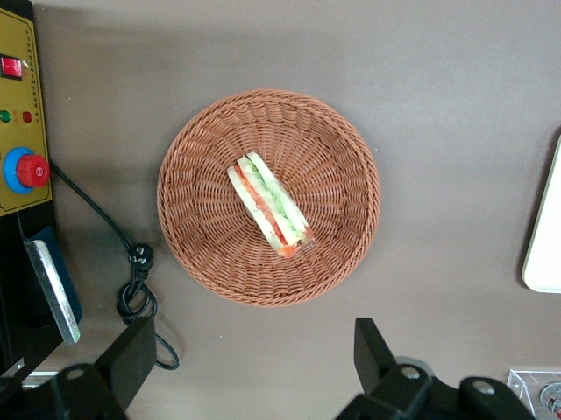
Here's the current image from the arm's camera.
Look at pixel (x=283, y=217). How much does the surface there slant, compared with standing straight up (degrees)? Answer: 65
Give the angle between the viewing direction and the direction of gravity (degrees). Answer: 14
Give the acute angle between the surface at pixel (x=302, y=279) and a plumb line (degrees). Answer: 36
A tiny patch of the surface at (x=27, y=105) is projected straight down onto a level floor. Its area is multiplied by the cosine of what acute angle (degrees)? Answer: 88
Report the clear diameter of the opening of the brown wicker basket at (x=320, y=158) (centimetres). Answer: 27.5
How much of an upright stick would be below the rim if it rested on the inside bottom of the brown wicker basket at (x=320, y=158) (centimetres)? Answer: 4.1
